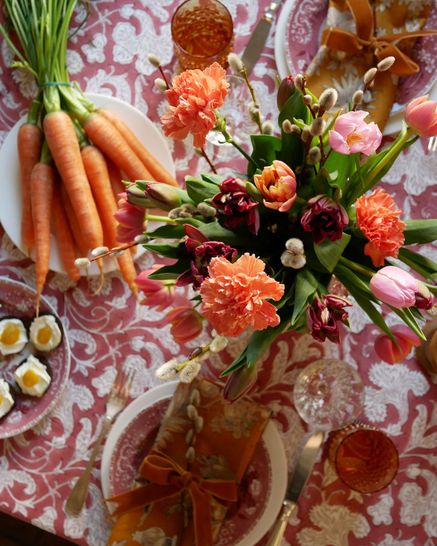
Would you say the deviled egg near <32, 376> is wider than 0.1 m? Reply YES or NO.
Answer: NO
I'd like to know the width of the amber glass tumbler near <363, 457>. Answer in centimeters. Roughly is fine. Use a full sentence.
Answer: The span of the amber glass tumbler near <363, 457> from edge to edge is 9 cm.
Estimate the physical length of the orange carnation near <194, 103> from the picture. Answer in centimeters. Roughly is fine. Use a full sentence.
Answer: Lengthwise, the orange carnation near <194, 103> comes in at around 7 cm.
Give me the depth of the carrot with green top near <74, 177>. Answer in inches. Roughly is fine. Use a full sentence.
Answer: In camera coordinates, the carrot with green top near <74, 177> has a depth of 34 in.
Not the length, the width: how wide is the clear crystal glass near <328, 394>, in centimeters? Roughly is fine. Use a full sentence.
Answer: The clear crystal glass near <328, 394> has a width of 9 cm.
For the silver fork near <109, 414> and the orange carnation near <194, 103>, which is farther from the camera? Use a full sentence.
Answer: Between the silver fork near <109, 414> and the orange carnation near <194, 103>, the one lying at greater depth is the silver fork.
